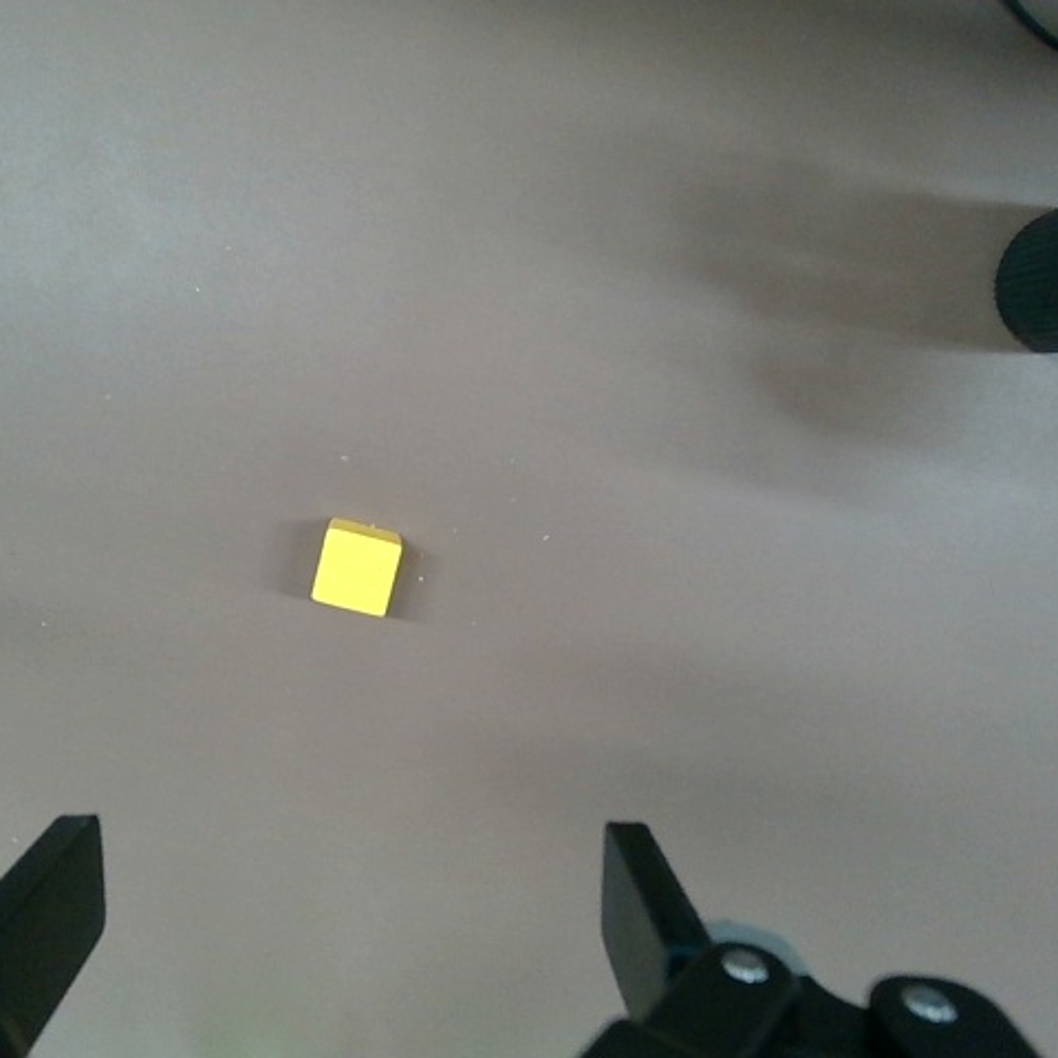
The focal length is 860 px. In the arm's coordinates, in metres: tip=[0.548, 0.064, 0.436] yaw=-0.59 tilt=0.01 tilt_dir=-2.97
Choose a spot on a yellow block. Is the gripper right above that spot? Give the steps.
Yellow block: pixel (360, 556)
Spot straight below the gripper: (401, 547)
Offset right in the image: about -0.026 m
Offset up in the image: about -0.006 m
Image right, in the arm's axes = (cos(yaw), sin(yaw)) = (cos(-0.59), sin(-0.59)) = (0.831, -0.556)
Image up, in the arm's axes = (-sin(yaw), cos(yaw)) = (0.556, 0.831)
Move = offset right * image right + offset up * image up = -0.026 * (0.831, -0.556) + (-0.006) * (0.556, 0.831) = (-0.025, 0.009) m
Target = tip + move = (0.548, 0.064) + (-0.025, 0.009) = (0.523, 0.073) m
Distance to move = sqrt((-0.025)^2 + 0.009^2) = 0.027 m
Lined up (within 0.02 m)? 0.027 >= 0.02, so no
